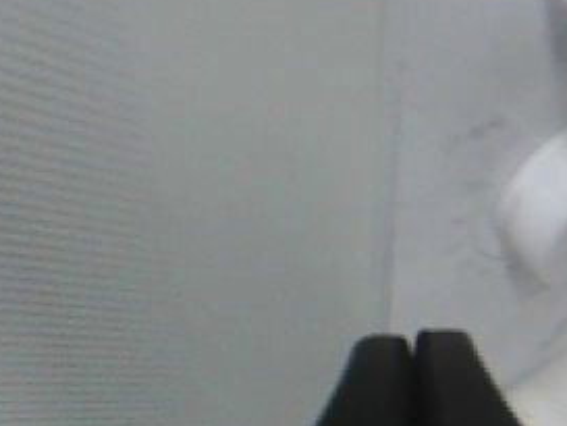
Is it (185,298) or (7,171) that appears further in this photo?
(185,298)

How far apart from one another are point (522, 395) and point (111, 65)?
0.685 feet

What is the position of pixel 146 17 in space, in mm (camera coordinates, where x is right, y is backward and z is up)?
(-21, -159, 30)

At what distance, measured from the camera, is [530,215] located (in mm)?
245

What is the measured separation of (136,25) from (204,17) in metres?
0.012

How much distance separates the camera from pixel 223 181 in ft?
0.625

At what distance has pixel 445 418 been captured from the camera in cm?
9.6

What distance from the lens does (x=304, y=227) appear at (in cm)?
21.3

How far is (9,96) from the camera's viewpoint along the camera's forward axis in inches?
6.07

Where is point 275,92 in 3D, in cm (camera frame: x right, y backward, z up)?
(-0.1, -18.4, 2.2)

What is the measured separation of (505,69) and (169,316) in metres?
0.087

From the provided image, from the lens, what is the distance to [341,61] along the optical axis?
188mm

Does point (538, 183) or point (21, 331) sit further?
point (538, 183)

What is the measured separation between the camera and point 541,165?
24.3cm

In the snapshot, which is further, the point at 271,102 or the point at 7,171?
the point at 271,102

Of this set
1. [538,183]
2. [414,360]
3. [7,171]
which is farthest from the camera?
[538,183]

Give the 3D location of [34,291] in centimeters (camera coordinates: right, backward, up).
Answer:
(-4.1, -18.1, -1.3)

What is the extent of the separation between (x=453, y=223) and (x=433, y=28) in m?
0.064

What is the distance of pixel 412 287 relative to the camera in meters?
0.253

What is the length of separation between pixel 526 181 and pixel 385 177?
4.6 cm

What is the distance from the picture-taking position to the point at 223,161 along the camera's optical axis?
187mm

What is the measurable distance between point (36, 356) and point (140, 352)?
2.2 cm

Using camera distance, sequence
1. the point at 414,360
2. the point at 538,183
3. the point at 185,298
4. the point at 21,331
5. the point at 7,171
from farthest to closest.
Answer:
the point at 538,183
the point at 185,298
the point at 21,331
the point at 7,171
the point at 414,360
